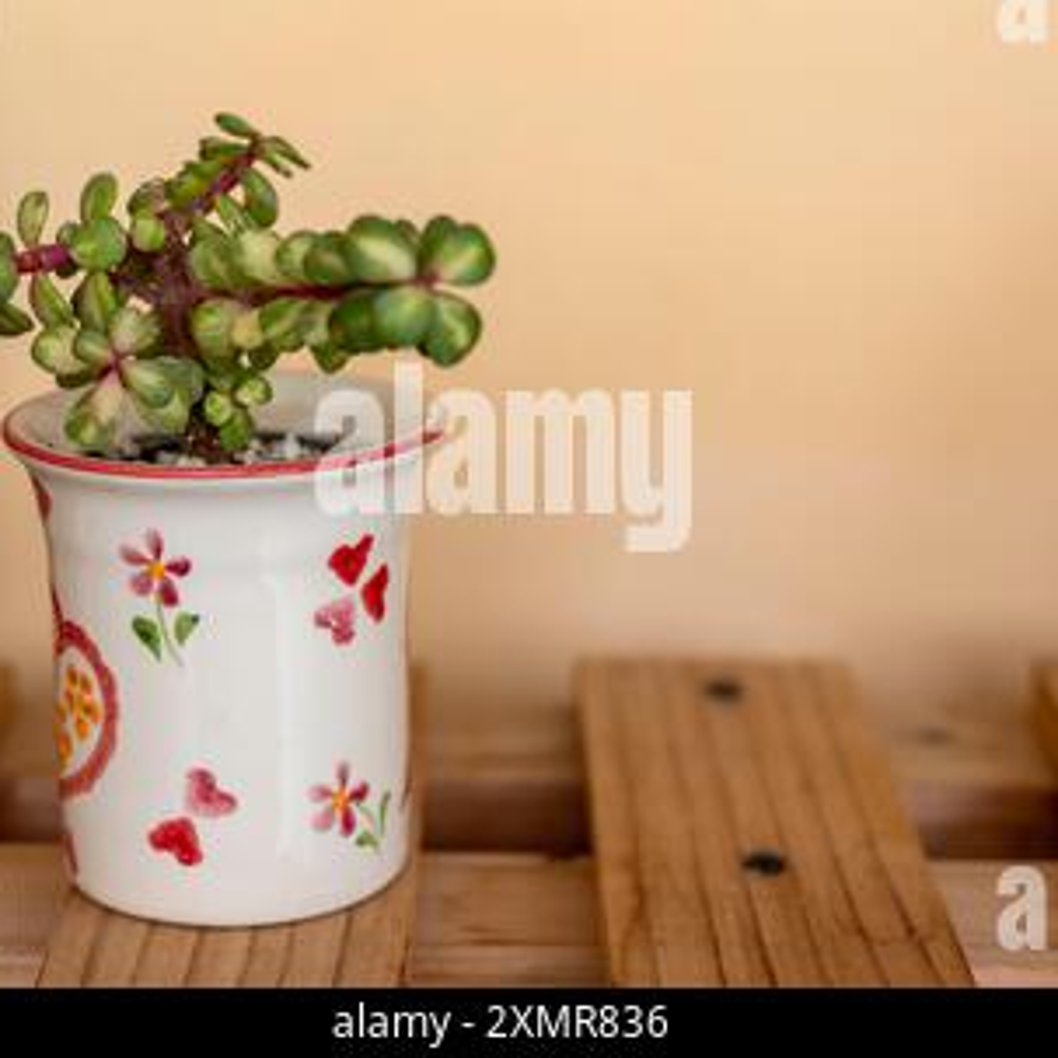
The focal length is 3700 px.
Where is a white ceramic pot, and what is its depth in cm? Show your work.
Location: (228, 675)
Edge pixels: (256, 920), (277, 375)
Size in pixels = sqrt((277 - 256)^2 + (920 - 375)^2) = 545 px
Real size: about 10.1 cm
Depth = focal length * real size / size in pixels = 3700 * 10.1 / 545 = 68.6 cm
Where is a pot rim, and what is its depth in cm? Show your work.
Location: (207, 469)
Edge pixels: (8, 448), (434, 441)
Size in pixels = sqrt((434 - 8)^2 + (448 - 441)^2) = 426 px
Real size: about 7.9 cm
Depth = focal length * real size / size in pixels = 3700 * 7.9 / 426 = 68.6 cm
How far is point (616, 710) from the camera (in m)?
0.794
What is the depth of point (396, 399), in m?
0.710
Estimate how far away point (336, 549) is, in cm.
68.3
